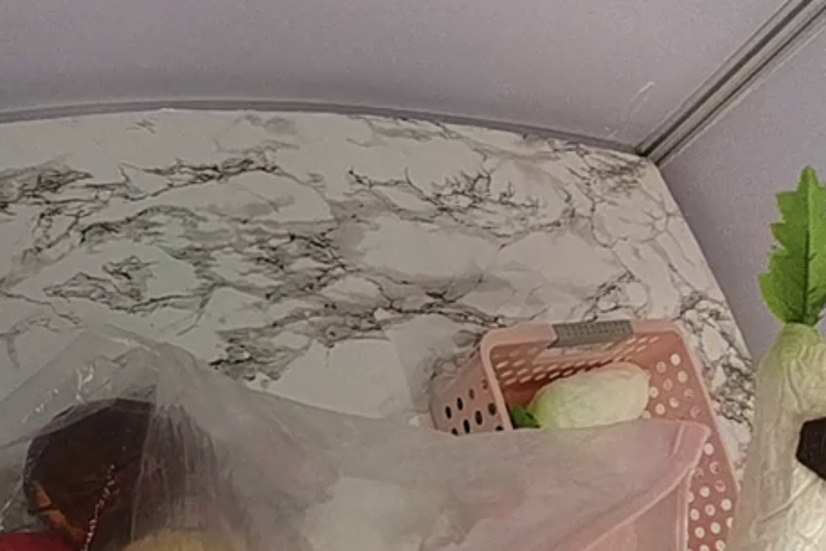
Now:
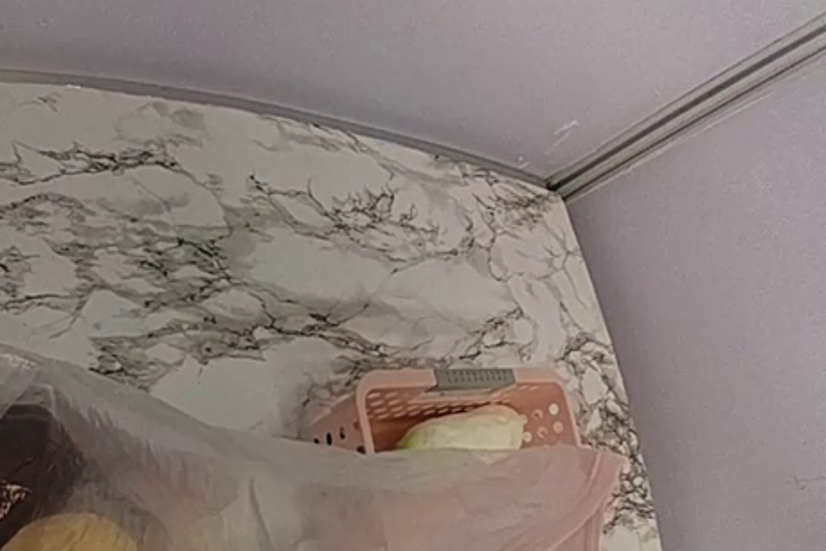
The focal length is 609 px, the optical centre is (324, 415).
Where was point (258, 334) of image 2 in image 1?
[378, 315]
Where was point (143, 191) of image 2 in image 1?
[249, 195]
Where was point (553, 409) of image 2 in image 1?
[675, 360]
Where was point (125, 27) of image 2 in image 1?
[206, 49]
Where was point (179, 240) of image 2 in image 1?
[290, 235]
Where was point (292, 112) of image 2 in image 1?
[379, 110]
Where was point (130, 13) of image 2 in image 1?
[209, 34]
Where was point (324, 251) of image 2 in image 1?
[431, 233]
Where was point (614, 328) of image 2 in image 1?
[725, 284]
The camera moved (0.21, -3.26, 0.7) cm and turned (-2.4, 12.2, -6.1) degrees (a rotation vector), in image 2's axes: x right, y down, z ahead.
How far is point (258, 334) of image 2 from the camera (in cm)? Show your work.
In image 1: (378, 315)
Lens distortion: small
With the camera's turn undone = (378, 315) rotated by (2.4, -12.2, 6.1) degrees = (260, 288)
Shift in y = 288 − 334 = -46 px
Pixels from centre = 288 − 415 = -127 px
Depth = (focal length × move down − pixels from centre × move ahead) / shift = (609 × (-3.26) − (-127) × 0.7) / (-46) = (-1985.34 − (-88.9)) / (-46) = -1896.44 / (-46) = 41.2 cm
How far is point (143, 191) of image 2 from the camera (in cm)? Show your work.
In image 1: (249, 195)
Lens distortion: too large to triangulate
Depth by eye ≈ 38.9 cm
